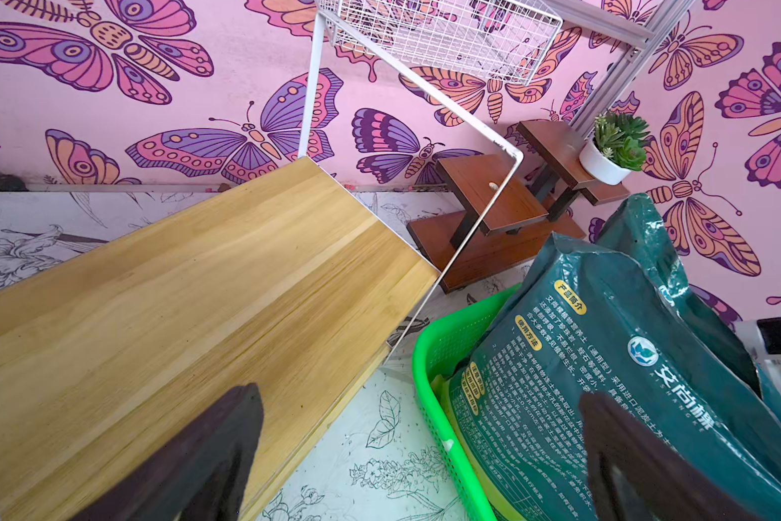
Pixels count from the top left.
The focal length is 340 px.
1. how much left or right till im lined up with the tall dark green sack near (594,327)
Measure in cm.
Around 13.6 cm right.
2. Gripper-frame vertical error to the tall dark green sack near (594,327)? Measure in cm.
It's 10.3 cm down in the gripper's frame.
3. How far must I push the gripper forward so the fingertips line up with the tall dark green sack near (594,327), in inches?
Something like 5.3 in.
